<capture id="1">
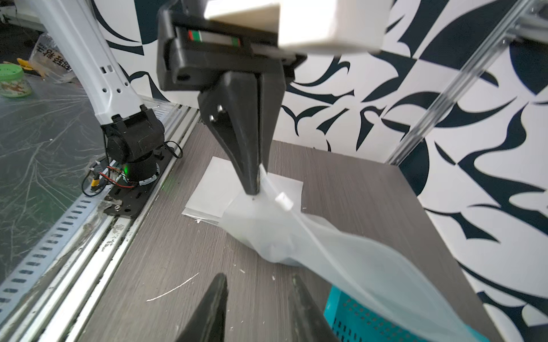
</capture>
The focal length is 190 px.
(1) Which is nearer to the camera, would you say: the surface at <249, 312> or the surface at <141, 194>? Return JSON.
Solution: {"value": "surface at <249, 312>"}
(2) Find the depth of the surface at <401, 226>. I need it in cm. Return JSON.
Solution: {"value_cm": 50.0}
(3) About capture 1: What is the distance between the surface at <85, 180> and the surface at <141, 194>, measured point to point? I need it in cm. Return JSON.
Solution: {"value_cm": 11.5}
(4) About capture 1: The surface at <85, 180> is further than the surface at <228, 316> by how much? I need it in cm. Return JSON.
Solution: {"value_cm": 9.4}
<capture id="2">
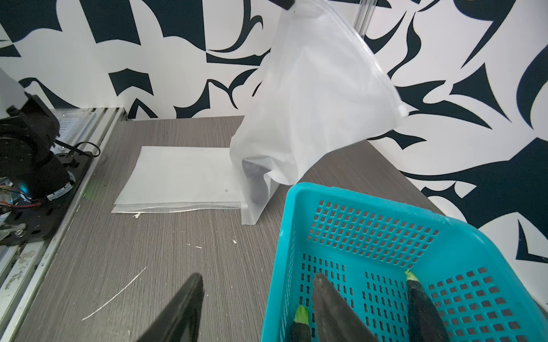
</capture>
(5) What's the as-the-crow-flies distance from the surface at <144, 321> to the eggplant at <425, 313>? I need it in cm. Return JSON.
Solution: {"value_cm": 35.2}
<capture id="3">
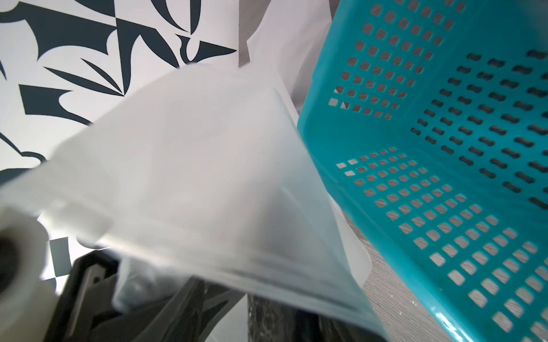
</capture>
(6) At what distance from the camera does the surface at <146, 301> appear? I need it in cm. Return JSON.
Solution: {"value_cm": 10.5}
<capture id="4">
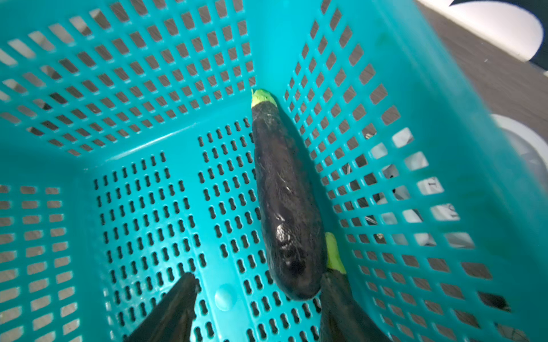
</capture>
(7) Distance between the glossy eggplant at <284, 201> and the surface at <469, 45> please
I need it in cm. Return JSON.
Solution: {"value_cm": 24.2}
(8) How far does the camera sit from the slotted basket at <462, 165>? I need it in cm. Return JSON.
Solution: {"value_cm": 6.3}
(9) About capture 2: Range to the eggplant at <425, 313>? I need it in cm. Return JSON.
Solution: {"value_cm": 24.0}
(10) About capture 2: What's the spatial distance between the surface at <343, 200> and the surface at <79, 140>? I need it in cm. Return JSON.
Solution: {"value_cm": 58.2}
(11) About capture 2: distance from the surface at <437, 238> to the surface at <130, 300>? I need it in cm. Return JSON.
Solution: {"value_cm": 42.5}
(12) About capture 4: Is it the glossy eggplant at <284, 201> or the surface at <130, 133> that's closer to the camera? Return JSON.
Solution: {"value": "glossy eggplant at <284, 201>"}
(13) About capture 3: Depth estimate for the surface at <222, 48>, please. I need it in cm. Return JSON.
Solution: {"value_cm": 56.5}
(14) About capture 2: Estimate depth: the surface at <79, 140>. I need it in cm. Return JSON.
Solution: {"value_cm": 44.7}
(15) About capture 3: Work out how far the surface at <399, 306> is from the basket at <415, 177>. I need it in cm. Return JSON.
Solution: {"value_cm": 15.0}
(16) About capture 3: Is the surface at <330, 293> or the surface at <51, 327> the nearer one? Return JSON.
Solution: {"value": "surface at <330, 293>"}
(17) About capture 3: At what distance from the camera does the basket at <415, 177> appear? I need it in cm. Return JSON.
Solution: {"value_cm": 16.3}
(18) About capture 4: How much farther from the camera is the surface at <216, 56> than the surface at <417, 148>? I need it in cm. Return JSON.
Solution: {"value_cm": 7.9}
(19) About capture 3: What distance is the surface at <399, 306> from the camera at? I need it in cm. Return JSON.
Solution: {"value_cm": 21.7}
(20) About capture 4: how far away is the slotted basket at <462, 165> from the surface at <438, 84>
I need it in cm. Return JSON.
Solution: {"value_cm": 2.6}
